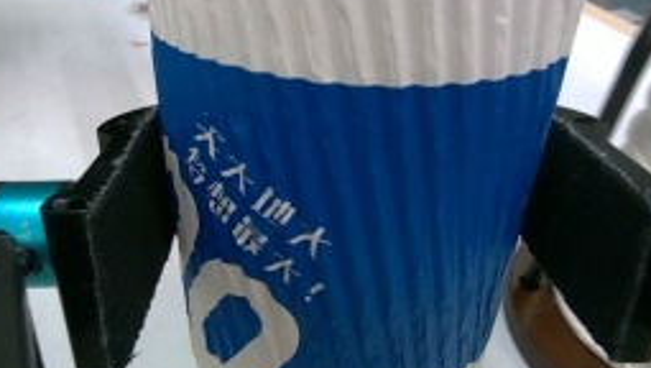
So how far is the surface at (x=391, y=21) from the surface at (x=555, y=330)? About 0.188 m
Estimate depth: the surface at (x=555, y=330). About 0.216 m
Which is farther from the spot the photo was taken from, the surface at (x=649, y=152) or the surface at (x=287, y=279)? The surface at (x=649, y=152)
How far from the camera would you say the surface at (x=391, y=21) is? About 0.063 m
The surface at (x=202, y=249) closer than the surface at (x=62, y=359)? Yes
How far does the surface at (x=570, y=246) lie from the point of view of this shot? About 0.093 m
